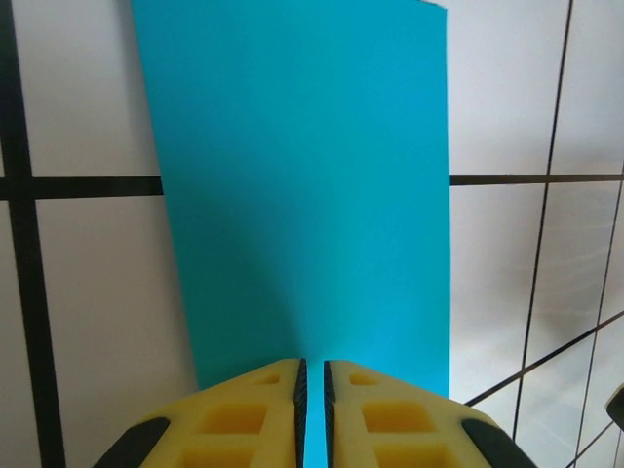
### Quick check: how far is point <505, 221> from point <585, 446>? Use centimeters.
roughly 23.4 cm

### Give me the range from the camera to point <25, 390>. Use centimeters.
roughly 7.3 cm

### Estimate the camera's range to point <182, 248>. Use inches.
roughly 3.4 in

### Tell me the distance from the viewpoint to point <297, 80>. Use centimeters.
roughly 9.6 cm

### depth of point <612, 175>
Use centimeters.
roughly 22.8 cm

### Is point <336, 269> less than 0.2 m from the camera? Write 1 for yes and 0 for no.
1

